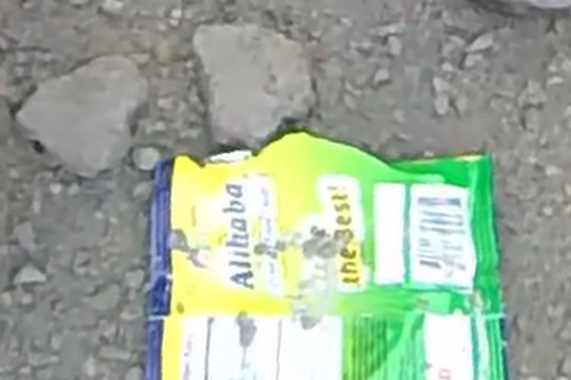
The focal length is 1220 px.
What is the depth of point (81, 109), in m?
0.560
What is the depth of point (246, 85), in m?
0.574
